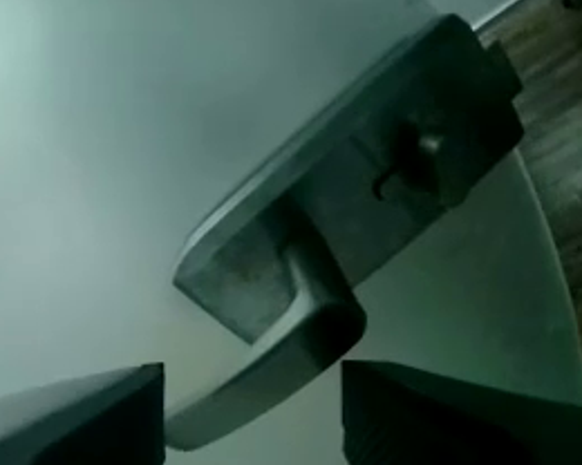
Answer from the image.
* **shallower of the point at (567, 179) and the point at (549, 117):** point at (567, 179)
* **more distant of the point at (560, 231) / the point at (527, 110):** point at (527, 110)
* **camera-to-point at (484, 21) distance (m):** 2.47
